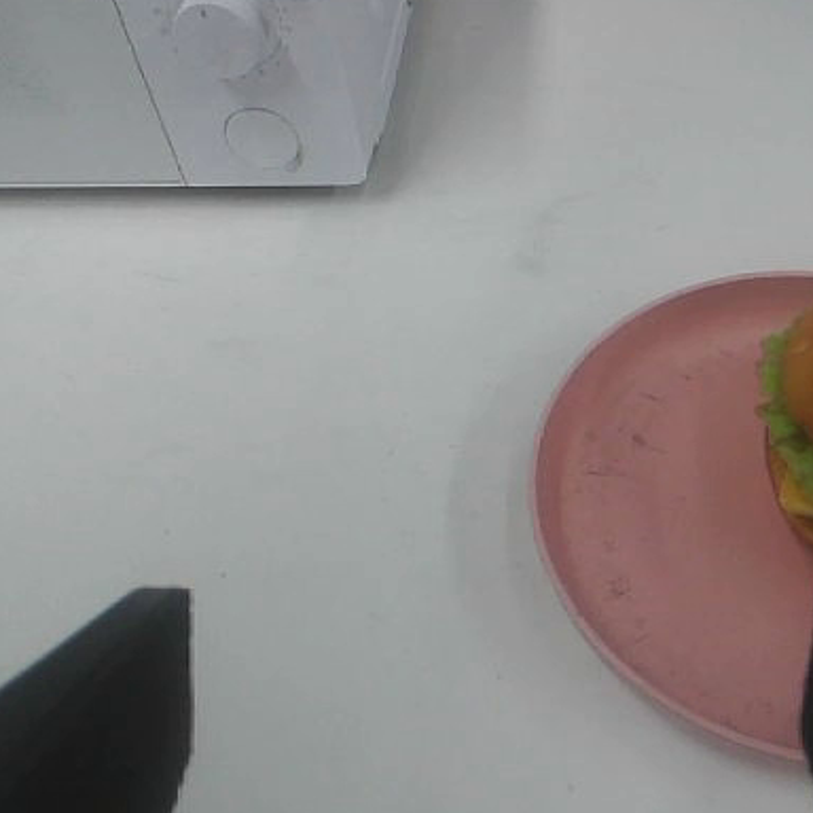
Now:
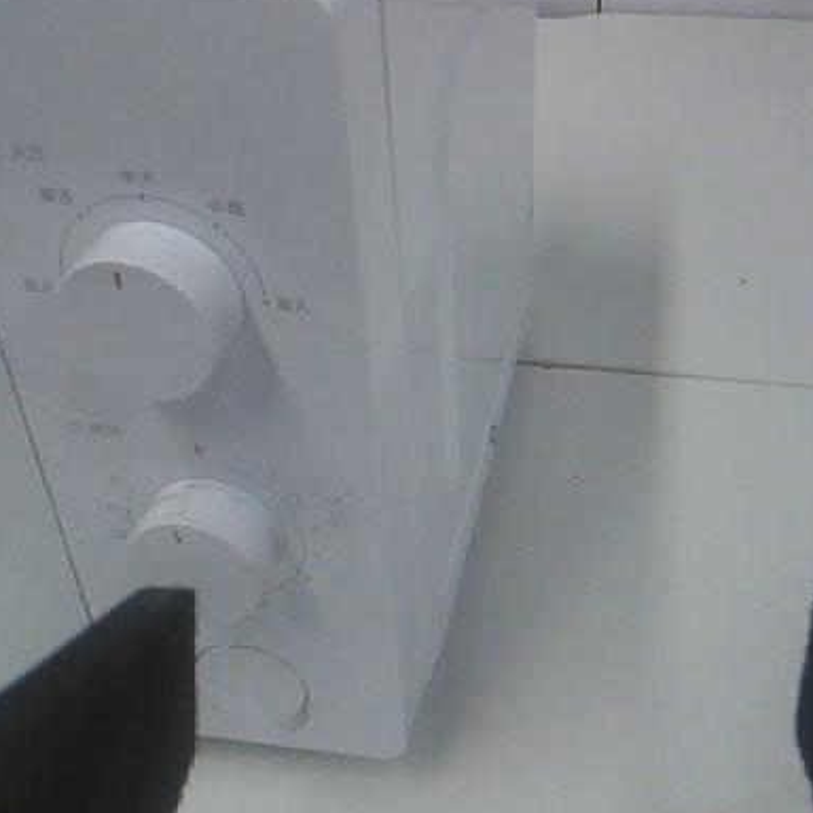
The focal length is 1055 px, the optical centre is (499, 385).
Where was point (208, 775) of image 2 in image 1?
[245, 216]
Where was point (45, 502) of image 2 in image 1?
[115, 14]
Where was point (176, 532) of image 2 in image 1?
[202, 9]
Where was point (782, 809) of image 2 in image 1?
[606, 194]
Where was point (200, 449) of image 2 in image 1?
out of view
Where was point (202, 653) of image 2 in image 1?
[228, 119]
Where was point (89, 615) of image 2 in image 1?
[153, 100]
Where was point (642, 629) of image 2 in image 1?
[521, 114]
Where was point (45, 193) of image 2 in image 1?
out of view
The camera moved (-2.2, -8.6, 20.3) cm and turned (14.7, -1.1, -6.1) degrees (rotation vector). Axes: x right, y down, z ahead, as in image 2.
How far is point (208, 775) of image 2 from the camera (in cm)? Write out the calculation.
In image 1: (245, 216)
Lens distortion: small
With the camera's turn undone = (245, 216) rotated by (-14.7, 1.1, 6.1) degrees = (274, 463)
Disparity in y = 463 - 775 = -312 px
Pixels from centre = 463 - 385 = 78 px
Depth = (focal length * move down - pixels from centre * move ahead) / disparity = (1055 * (-8.6) - 78 * 20.3) / (-312) = (-9073 - 1583.4) / (-312) = -10656.4 / (-312) = 34.2 cm
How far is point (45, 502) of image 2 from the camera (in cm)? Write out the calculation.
In image 1: (115, 14)
Lens distortion: small
With the camera's turn undone = (115, 14) rotated by (-14.7, 1.1, 6.1) degrees = (184, 265)
Disparity in y = 265 - 502 = -237 px
Pixels from centre = 265 - 385 = -120 px
Depth = (focal length * move down - pixels from centre * move ahead) / disparity = (1055 * (-8.6) - (-120) * 20.3) / (-237) = (-9073 - (-2436)) / (-237) = -6637 / (-237) = 28.0 cm
